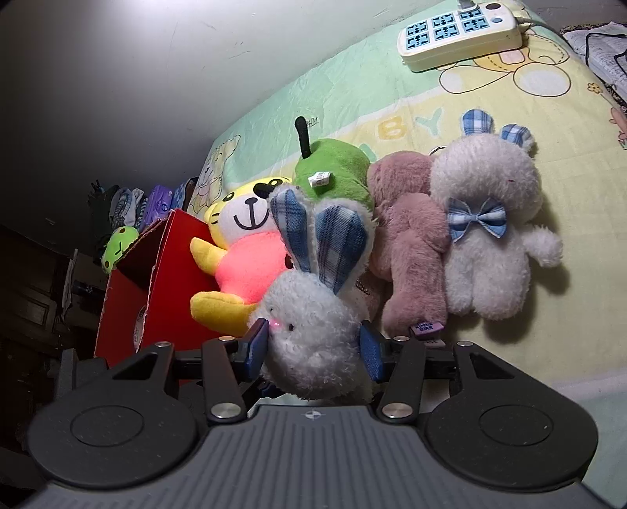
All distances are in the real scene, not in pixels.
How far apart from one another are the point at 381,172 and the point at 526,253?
12.1 centimetres

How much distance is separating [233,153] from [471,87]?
476mm

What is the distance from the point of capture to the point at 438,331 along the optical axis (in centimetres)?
16.1

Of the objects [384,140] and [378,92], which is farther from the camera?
[378,92]

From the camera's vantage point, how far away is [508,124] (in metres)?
0.206

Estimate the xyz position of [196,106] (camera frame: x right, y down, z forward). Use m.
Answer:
(-0.294, -0.367, 0.615)

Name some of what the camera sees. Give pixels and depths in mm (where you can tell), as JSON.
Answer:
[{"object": "green toy", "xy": [119, 248]}, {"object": "bed", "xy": [549, 333], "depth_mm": 139}]

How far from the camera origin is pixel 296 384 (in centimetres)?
12.5

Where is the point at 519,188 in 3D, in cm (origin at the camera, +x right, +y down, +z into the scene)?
(11.8, -3.8, 13.5)

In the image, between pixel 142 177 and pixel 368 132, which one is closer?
pixel 368 132

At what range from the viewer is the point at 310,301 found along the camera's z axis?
0.420ft

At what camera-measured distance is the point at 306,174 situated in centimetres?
21.1

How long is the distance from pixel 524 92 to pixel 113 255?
83.7cm

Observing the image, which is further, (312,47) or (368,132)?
(312,47)

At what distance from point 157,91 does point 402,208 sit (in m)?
0.686

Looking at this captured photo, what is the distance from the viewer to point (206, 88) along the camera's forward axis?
0.567 meters

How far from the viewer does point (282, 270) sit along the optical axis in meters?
0.248

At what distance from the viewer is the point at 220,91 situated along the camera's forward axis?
0.577m
